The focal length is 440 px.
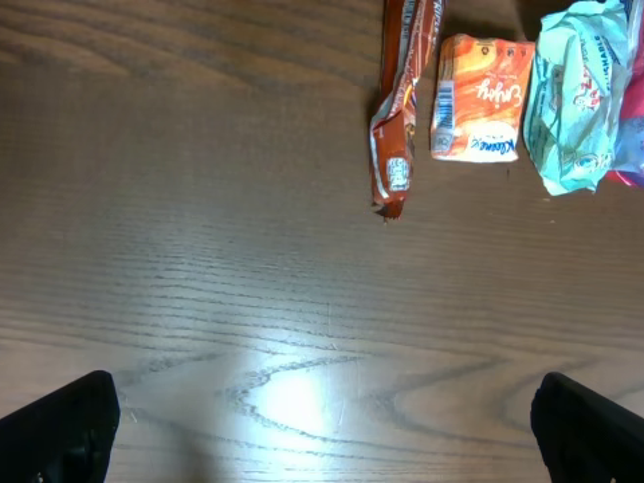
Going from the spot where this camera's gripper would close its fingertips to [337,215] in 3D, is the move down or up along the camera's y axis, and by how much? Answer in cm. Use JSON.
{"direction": "up", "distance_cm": 5.2}

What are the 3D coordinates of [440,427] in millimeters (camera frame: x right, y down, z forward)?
(96, 150, 348)

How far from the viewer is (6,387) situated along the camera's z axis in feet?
0.97

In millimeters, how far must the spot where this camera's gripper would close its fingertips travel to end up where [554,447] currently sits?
49

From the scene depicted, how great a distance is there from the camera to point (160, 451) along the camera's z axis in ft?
1.05

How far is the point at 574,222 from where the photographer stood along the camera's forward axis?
323mm

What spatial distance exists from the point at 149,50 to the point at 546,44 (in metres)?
0.24

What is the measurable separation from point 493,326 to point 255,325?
0.18 m

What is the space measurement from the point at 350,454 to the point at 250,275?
167 millimetres

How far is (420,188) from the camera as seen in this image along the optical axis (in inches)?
11.88

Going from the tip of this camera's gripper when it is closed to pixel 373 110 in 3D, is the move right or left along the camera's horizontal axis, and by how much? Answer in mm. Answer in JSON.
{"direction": "right", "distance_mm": 34}

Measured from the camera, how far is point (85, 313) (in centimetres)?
29.1

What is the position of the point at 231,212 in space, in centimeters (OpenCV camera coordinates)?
(-6.0, -1.9, 28.9)

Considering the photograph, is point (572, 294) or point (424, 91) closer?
point (424, 91)

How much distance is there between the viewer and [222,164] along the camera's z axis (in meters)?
0.28

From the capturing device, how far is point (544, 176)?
0.28 meters

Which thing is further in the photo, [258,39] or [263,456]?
[263,456]

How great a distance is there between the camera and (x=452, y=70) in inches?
10.19

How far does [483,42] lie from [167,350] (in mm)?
286

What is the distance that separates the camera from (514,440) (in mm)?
361

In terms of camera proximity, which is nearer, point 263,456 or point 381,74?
point 381,74

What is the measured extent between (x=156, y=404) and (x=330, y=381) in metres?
0.13

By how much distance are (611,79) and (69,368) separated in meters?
0.40

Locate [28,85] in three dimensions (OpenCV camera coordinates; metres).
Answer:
(-0.173, -0.092, 0.256)

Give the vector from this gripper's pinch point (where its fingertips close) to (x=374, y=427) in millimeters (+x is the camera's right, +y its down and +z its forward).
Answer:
(42, 112, 245)
